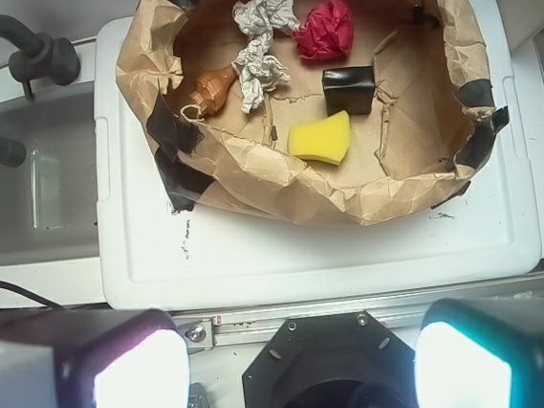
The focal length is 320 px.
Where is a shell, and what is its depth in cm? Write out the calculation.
Position in the image: (207, 91)
Edge pixels: (204, 72), (223, 103)
Size in pixels = sqrt((223 - 204)**2 + (103 - 72)**2) = 36 px
Actual size ~ 3.3 cm
Depth = focal length * actual size / size in pixels = 320 * 3.3 / 36 = 29.3 cm
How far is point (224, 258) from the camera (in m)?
0.288
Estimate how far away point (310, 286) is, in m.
0.285
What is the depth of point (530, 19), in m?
0.266
